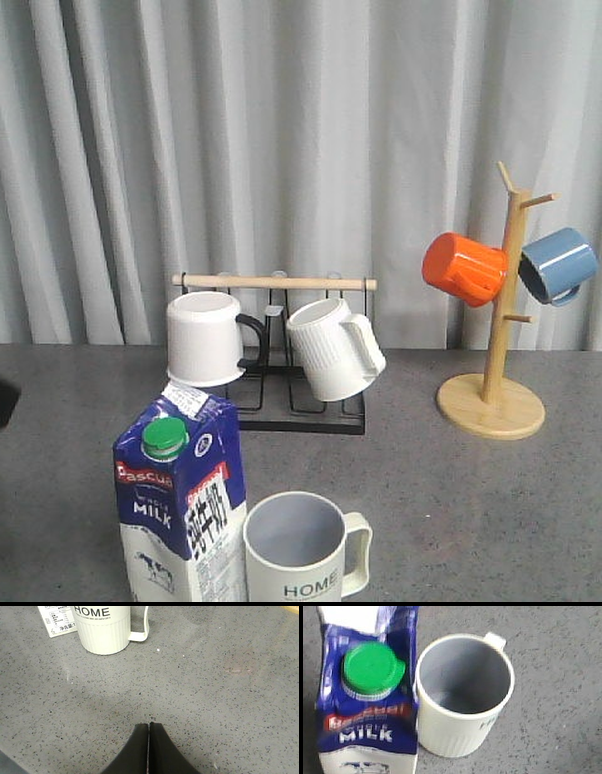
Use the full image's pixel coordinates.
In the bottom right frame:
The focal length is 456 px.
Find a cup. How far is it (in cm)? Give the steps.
Pixel: (463, 692)
Edges: (465, 634), (465, 755)
Size in pixels = 755 - 634 = 121 px
True size ≈ 11.6 cm
Depth = focal length · true size / size in pixels = 456 · 11.6 / 121 = 43.7 cm
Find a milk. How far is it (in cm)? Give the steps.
Pixel: (365, 717)
Edges: (319, 696), (416, 696)
Size in pixels = 416 - 319 = 97 px
True size ≈ 5.7 cm
Depth = focal length · true size / size in pixels = 456 · 5.7 / 97 = 26.8 cm
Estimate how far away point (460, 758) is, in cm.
44.6
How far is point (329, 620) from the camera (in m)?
0.275
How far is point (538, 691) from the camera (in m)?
0.483
